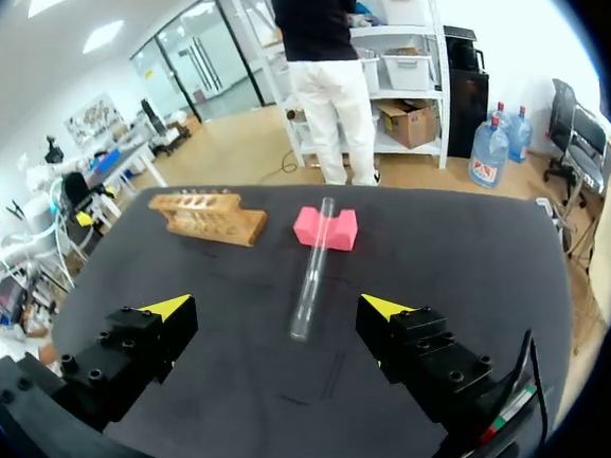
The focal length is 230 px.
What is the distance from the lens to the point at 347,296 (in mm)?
266

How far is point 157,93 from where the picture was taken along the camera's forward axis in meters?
3.309

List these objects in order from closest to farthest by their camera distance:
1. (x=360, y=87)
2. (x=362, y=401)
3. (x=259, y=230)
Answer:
(x=362, y=401), (x=259, y=230), (x=360, y=87)

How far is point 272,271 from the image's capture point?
0.318 metres

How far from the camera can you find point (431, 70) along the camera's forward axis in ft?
3.430

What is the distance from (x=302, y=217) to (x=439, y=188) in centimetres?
134.8

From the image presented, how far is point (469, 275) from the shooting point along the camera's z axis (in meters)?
0.232

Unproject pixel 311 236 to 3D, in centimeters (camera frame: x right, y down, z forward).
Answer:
(0.9, 1.0, 31.4)

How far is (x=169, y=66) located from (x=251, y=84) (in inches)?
70.06

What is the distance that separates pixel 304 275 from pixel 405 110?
4.581ft

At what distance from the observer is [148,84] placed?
3111 millimetres

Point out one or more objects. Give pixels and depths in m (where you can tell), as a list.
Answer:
- wooden tube rack [209, 215]
- clear glass test tube [312, 267]
- pink foam block [345, 231]: 0.285 m

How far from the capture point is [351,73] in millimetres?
736

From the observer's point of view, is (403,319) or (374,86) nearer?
(403,319)

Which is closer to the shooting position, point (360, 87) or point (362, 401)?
point (362, 401)

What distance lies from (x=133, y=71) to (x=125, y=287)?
5.254 meters

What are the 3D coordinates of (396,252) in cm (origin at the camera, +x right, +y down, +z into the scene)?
(12.4, 3.2, 28.7)

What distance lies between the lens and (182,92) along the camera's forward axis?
318.3 cm
